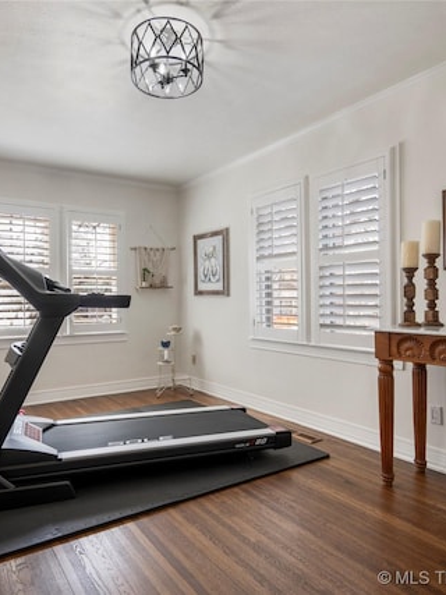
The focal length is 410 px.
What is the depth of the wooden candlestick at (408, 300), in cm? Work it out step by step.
Edge pixels: (409, 267), (409, 327)
Real span ≈ 34.9 cm
Apparent span = 327 - 267 = 60 px
Distance from the camera = focal length · real span / apparent span = 410 · 34.9 / 60 = 238.5 cm
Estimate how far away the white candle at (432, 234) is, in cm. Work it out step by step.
Edge pixels: (430, 219), (431, 254)
Real span ≈ 19.3 cm
Apparent span = √((431 - 430)² + (254 - 219)²) = 35 px
Distance from the camera = focal length · real span / apparent span = 410 · 19.3 / 35 = 226.1 cm
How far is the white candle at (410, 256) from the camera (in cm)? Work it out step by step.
Edge pixels: (410, 240), (410, 268)
Real span ≈ 16.4 cm
Apparent span = 268 - 240 = 28 px
Distance from the camera = focal length · real span / apparent span = 410 · 16.4 / 28 = 240.1 cm
